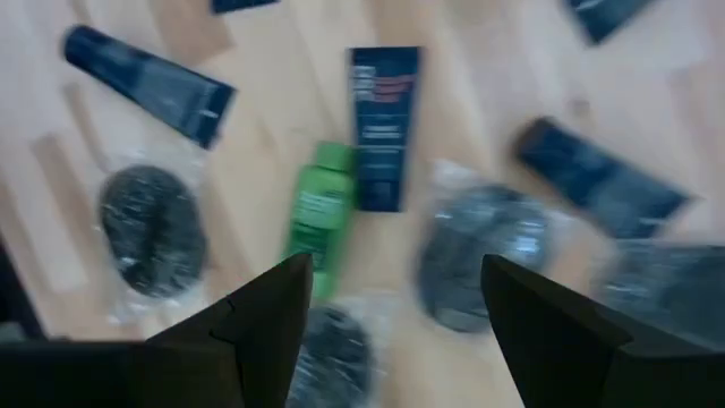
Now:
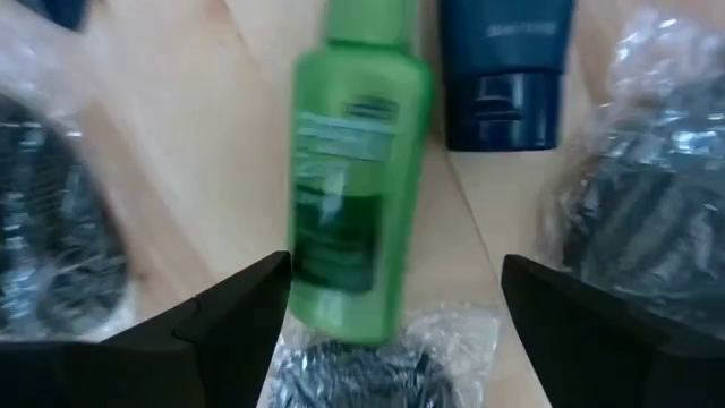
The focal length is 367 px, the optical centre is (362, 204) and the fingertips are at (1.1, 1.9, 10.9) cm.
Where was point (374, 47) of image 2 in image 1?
[333, 170]
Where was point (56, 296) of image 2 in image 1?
[174, 271]
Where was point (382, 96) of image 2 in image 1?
[336, 189]
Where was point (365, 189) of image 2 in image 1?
[327, 226]
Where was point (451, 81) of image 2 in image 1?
[362, 182]
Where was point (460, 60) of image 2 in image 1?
[363, 176]
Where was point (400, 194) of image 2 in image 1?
[341, 229]
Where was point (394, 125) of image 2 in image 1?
[340, 200]
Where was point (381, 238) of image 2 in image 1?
[331, 247]
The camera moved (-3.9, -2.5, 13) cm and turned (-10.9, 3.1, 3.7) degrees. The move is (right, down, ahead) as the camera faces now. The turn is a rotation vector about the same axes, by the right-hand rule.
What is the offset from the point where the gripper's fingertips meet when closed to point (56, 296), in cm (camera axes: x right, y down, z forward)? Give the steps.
In image 1: (174, 271)
Lens distortion: small
Without the rotation = (174, 271) rotated by (10.9, -3.1, -3.7) degrees = (155, 214)
Disparity in x = 155 - 56 = 99 px
Pixels from centre = 155 - 362 = -207 px
Depth = (focal length · move right - pixels from centre · move ahead) / disparity = (367 · (-3.9) - (-207) · 13) / 99 = (-1431.3 - (-2691)) / 99 = 1259.7 / 99 = 12.7 cm
Right of the camera = (x - centre x) · depth / focal length = (56 - 362) · 12.7 / 367 = -10.6 cm
Down from the camera = (y - centre y) · depth / focal length = (296 - 204) · 12.7 / 367 = 3.2 cm
From the fingertips = (right, down, depth) - fingertips = (-10.6, 3.2, 12.7) - (1.1, 1.9, 10.9) = (-11.7, 1.3, 1.8) cm
If I closed now, would that point be between the fingertips? no
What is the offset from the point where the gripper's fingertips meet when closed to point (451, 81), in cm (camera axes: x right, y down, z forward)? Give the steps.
In image 1: (362, 182)
Lens distortion: small
Without the rotation = (362, 182) rotated by (10.9, -3.1, -3.7) degrees = (338, 111)
Disparity in x = 338 - 451 = -113 px
Pixels from centre = 338 - 362 = -24 px
Depth = (focal length · move right - pixels from centre · move ahead) / disparity = (367 · (-3.9) - (-24) · 13) / (-113) = (-1431.3 - (-312)) / (-113) = -1119.3 / (-113) = 9.9 cm
Right of the camera = (x - centre x) · depth / focal length = (451 - 362) · 9.9 / 367 = 2.4 cm
Down from the camera = (y - centre y) · depth / focal length = (81 - 204) · 9.9 / 367 = -3.3 cm
From the fingertips = (right, down, depth) - fingertips = (2.4, -3.3, 9.9) - (1.1, 1.9, 10.9) = (1.3, -5.2, -1.0) cm
If I closed now, would that point be between the fingertips? no
